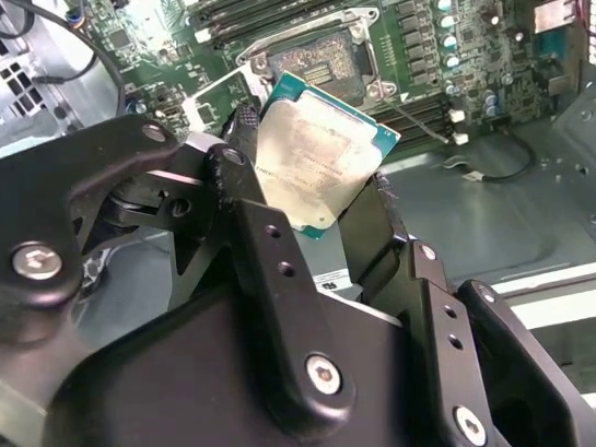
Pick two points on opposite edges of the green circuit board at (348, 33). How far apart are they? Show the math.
Physical size ≈ 32.0 cm
Endpoints: (89, 33), (564, 33)
Size in the image = 564 - 89 = 475 px
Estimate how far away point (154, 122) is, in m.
0.108
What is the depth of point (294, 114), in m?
0.136
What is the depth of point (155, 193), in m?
0.103
